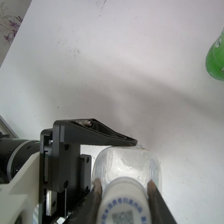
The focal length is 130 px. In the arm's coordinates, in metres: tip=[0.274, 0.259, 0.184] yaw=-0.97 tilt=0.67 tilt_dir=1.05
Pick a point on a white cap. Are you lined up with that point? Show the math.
White cap: pixel (123, 207)
Spot straight below the gripper: (124, 188)
Offset right in the image ≈ 0.009 m
Offset up in the image ≈ 0.001 m
Image right, in the arm's axes = (cos(yaw), sin(yaw)) = (cos(-0.97), sin(-0.97)) = (0.565, -0.825)
Image up, in the arm's axes = (-sin(yaw), cos(yaw)) = (0.825, 0.565)
Move = offset right · image right + offset up · image up = 0.009 · (0.565, -0.825) + 0.001 · (0.825, 0.565) = (0.006, -0.007) m
Goal = tip + move = (0.274, 0.259) + (0.006, -0.007) = (0.280, 0.252) m
Length of the move = √(0.006² + (-0.007)²) = 0.009 m
Lined up (within 0.02 m)? 0.009 < 0.02, so yes
